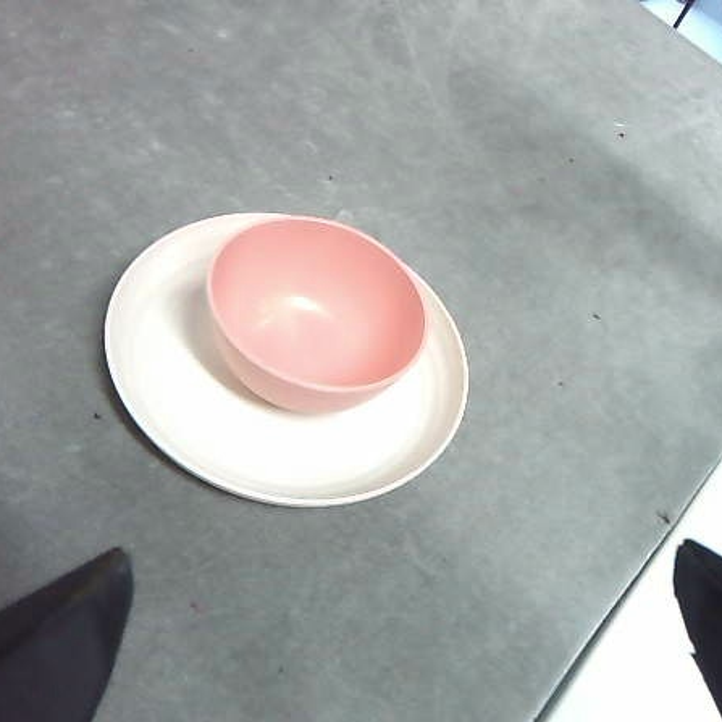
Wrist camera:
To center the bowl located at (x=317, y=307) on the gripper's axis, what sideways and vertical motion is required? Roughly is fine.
6cm left, 4cm down
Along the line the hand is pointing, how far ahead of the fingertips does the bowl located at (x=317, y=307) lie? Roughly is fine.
33cm
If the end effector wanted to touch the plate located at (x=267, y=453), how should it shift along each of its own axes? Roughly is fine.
7cm left, 10cm down, 24cm forward
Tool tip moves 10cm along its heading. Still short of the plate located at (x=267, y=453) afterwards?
Yes
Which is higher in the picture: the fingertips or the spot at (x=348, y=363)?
The spot at (x=348, y=363)
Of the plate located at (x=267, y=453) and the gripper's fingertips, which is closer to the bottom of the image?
The gripper's fingertips
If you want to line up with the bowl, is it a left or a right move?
Left
